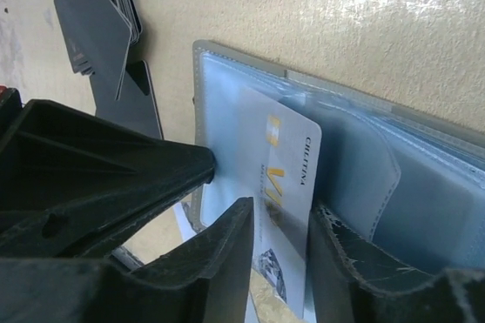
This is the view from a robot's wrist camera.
- If you cut out the black cards at (95, 16) and the stiff silver card at (291, 146) and pasted them in a row keeping their left-to-right order, which would be leftmost, the stiff silver card at (291, 146) or the black cards at (95, 16)?
- The black cards.
- To set a sponge in the same half of the image as the black cards at (95, 16), should the robot put it in the left or right half?
- Left.
